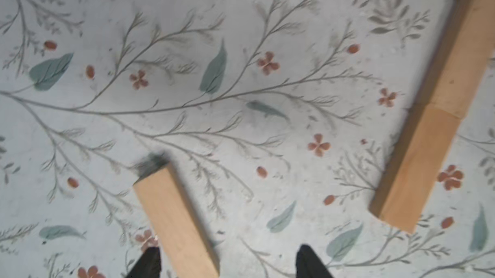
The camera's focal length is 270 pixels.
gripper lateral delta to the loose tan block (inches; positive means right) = -1.2
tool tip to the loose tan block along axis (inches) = 2.3
